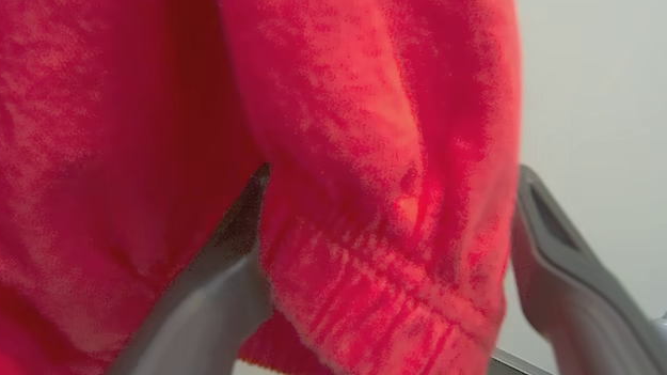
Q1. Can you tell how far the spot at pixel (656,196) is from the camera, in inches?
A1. 20.4 in.

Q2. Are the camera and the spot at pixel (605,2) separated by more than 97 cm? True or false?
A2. False.

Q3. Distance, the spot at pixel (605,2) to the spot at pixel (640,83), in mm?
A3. 87 mm.

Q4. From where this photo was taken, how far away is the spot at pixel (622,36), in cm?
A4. 46.3 cm.

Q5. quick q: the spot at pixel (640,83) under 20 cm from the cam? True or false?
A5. False.

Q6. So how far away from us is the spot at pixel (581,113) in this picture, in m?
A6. 0.509 m.

